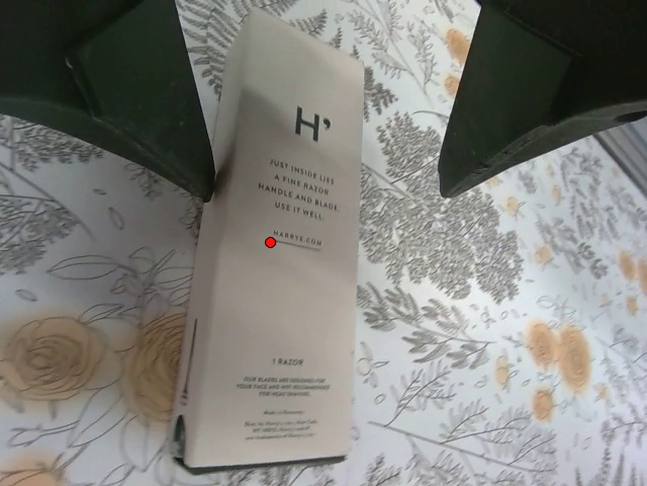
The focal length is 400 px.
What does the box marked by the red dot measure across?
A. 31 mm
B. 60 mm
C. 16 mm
B. 60 mm

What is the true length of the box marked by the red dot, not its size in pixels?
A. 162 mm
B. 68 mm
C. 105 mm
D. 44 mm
A. 162 mm

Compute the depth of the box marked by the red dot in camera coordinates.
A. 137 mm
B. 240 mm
A. 137 mm

